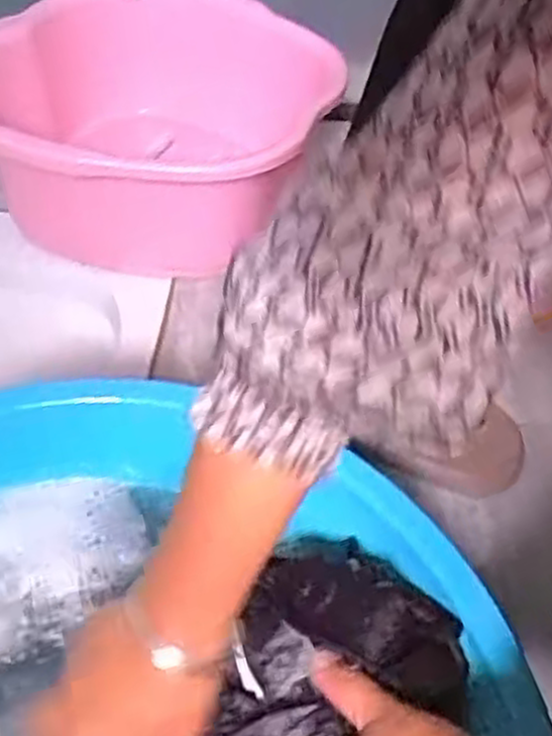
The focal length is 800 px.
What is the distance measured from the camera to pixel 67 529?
21.91 inches

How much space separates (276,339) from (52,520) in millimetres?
293

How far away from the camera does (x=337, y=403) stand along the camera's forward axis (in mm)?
340

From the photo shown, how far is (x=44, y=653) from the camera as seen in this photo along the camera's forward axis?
0.516m

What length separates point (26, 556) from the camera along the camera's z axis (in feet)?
1.767

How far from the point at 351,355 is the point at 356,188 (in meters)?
0.069

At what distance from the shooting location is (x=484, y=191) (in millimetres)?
273

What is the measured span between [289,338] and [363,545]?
239 mm

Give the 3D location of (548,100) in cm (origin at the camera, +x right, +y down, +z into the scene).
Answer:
(8.4, -8.3, 24.2)

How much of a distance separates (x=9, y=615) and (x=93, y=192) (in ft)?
1.301

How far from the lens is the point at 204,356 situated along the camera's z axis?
2.555 ft

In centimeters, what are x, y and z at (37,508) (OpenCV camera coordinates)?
(-16.5, 9.6, 56.3)

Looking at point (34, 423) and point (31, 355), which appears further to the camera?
point (31, 355)

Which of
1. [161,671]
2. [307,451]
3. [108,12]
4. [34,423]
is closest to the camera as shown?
[307,451]

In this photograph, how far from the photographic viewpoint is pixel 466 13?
0.865ft

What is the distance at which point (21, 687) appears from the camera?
19.87 inches

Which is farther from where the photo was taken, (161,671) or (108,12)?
(108,12)

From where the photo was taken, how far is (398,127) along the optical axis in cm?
29.5

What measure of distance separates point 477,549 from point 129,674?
1.195 feet

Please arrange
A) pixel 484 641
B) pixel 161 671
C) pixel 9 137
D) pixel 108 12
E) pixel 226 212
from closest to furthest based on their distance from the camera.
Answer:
pixel 161 671, pixel 484 641, pixel 9 137, pixel 226 212, pixel 108 12

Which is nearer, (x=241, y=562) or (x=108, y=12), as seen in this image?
(x=241, y=562)

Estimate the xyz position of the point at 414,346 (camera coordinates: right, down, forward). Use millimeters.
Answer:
(56, -9, 329)

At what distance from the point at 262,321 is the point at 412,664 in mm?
221
